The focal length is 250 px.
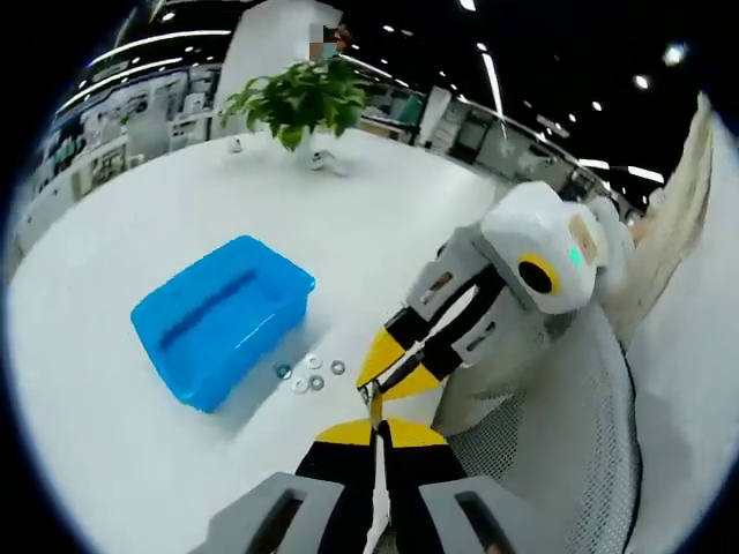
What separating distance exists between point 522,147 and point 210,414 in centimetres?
630.1

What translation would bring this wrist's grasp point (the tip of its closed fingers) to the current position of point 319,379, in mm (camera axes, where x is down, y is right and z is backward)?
(16, -65, -101)

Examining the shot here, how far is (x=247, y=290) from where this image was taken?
0.845ft

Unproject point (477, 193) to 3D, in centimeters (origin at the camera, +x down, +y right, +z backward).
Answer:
(-47.7, 41.4, -95.2)

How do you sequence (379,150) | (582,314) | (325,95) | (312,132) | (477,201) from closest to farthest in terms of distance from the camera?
1. (582,314)
2. (325,95)
3. (312,132)
4. (477,201)
5. (379,150)

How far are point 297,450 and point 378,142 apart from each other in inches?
57.33

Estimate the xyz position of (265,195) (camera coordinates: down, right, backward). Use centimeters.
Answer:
(-21.8, -24.7, -42.9)

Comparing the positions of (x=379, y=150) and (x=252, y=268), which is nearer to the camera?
(x=252, y=268)

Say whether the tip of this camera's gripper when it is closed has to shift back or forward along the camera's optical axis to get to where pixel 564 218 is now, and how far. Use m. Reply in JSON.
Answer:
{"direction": "back", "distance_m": 0.029}

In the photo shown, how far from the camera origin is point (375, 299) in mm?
314

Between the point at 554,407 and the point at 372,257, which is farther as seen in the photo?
the point at 372,257

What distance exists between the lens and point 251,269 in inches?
10.52

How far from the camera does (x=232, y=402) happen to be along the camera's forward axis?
0.571 feet

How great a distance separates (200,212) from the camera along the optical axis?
1.102 ft

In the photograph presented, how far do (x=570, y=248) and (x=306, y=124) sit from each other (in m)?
0.619

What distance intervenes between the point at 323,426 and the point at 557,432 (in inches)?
8.52

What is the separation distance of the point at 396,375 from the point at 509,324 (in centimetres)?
8.9

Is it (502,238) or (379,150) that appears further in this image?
(379,150)

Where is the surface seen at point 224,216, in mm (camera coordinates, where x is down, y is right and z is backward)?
(-150, -284, -347)

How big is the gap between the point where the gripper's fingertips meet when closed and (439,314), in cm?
7.3

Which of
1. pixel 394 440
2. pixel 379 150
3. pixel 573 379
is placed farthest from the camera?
pixel 379 150

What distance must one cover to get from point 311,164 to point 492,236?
25.28 inches

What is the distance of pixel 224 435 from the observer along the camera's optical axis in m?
0.151

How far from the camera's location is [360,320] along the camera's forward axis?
0.930 feet

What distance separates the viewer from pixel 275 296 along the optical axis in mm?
264

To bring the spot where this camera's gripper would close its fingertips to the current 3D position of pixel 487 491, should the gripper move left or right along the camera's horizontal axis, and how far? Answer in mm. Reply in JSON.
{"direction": "right", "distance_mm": 25}

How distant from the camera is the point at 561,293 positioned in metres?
0.098
